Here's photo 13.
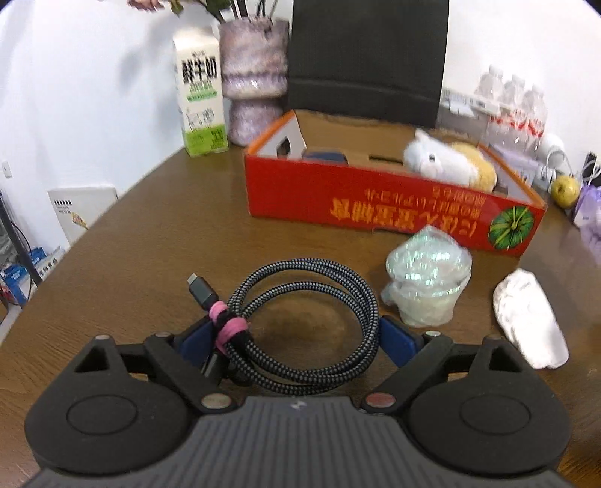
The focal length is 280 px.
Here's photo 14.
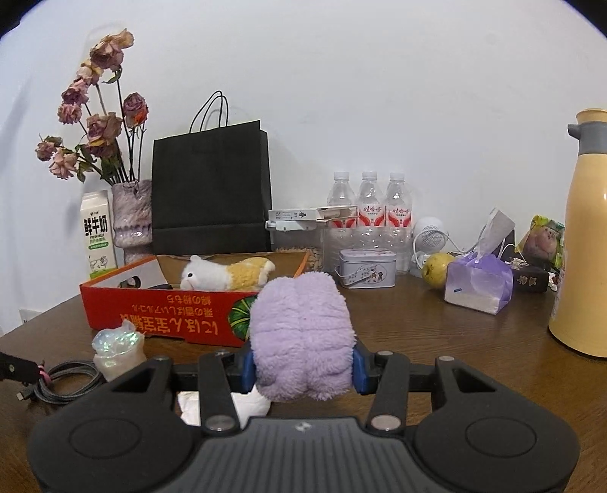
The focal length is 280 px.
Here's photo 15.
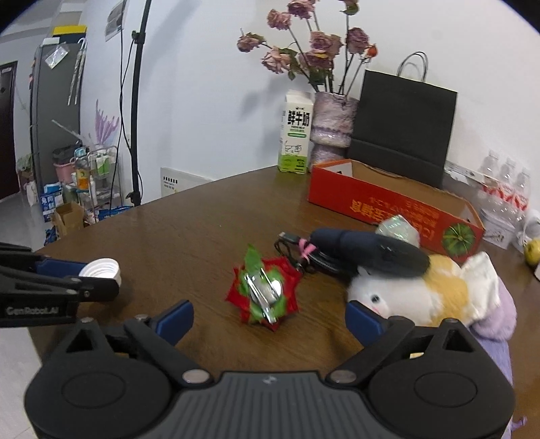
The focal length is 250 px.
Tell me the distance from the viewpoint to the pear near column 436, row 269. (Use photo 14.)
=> Depth: 46.4 centimeters.
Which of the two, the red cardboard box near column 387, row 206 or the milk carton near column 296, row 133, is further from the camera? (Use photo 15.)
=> The milk carton is farther.
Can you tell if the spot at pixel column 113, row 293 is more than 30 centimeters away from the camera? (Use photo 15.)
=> No.
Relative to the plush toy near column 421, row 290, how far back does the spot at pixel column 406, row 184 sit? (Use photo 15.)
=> Just about 35.6 centimeters.
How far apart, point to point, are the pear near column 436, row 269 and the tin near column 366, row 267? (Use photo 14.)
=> They're about 13.0 centimeters apart.
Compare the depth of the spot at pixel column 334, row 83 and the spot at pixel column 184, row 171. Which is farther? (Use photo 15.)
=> The more distant is the spot at pixel column 184, row 171.
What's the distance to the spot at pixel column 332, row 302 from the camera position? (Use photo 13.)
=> Maybe 21.0 centimeters.
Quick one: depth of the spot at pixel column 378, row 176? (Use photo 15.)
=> Somewhere near 57.6 centimeters.
